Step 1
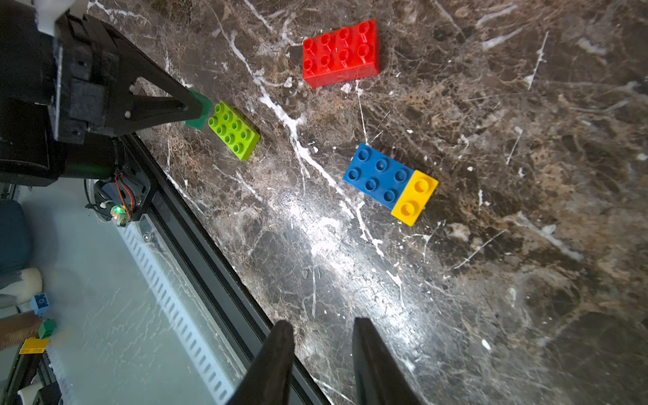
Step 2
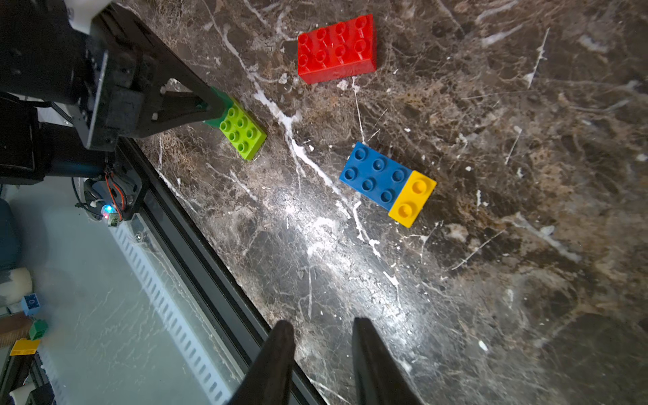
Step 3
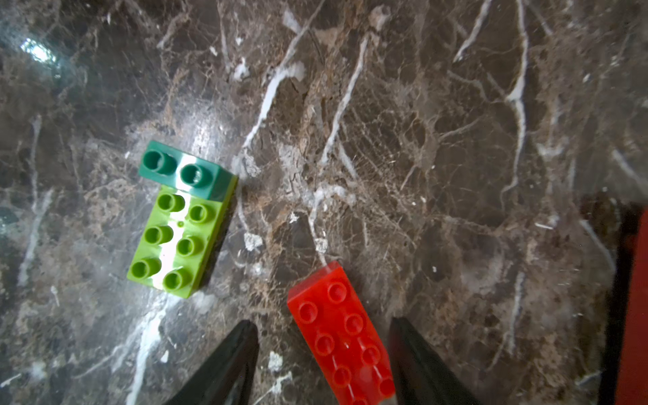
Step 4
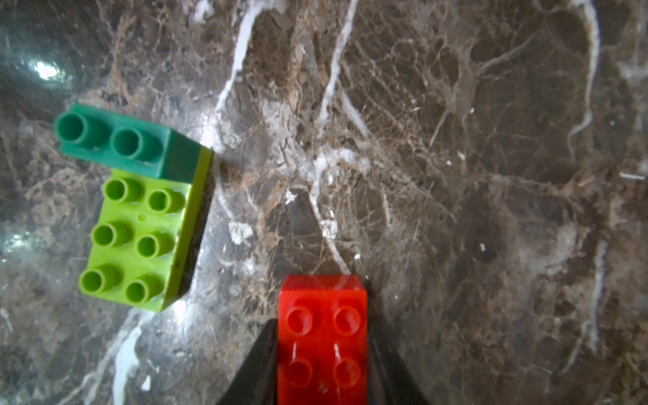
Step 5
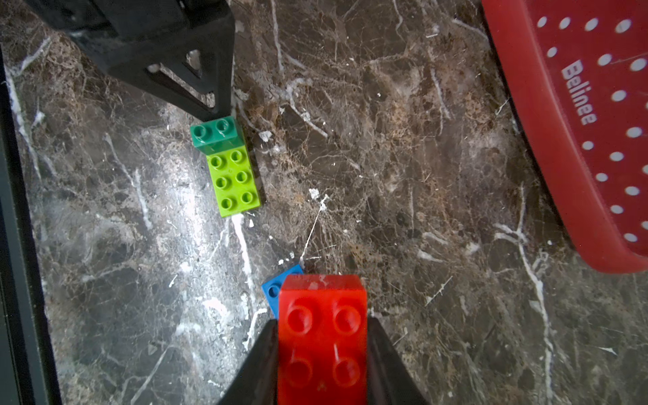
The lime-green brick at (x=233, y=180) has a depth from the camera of 178 millimetres.
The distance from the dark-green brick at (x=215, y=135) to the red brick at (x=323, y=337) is 146 millimetres.
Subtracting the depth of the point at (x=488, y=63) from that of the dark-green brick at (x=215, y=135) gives -59 millimetres.
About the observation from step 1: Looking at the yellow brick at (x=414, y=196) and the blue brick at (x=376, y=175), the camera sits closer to the yellow brick.
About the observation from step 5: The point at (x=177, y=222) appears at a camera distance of 185 millimetres.
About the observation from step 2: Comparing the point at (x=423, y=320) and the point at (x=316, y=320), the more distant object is the point at (x=316, y=320).
